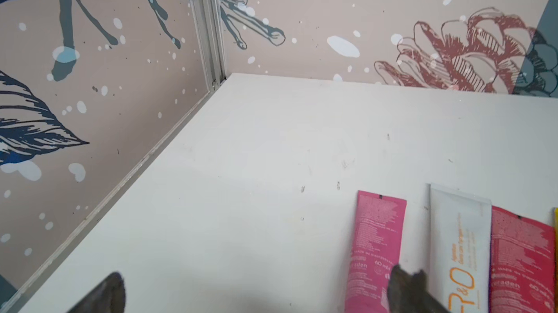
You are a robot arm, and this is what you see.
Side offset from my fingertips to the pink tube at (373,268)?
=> Right by 4 inches.
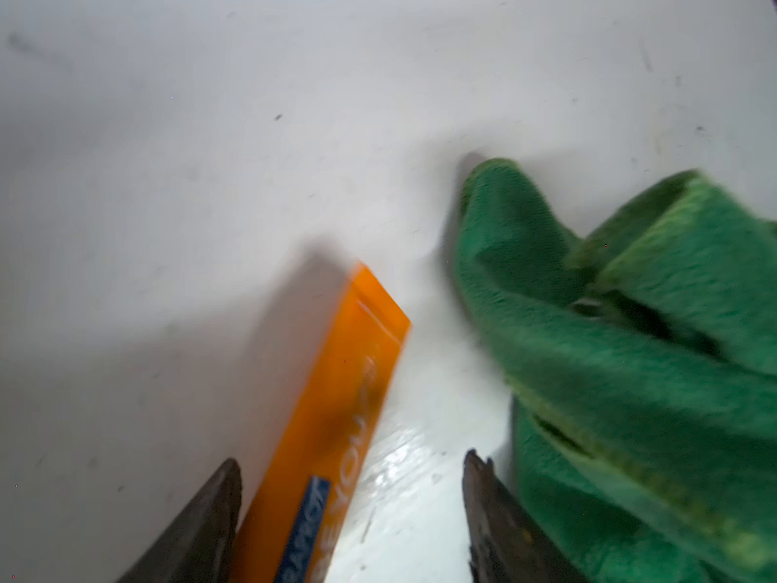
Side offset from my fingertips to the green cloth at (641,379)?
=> Right by 3 inches.
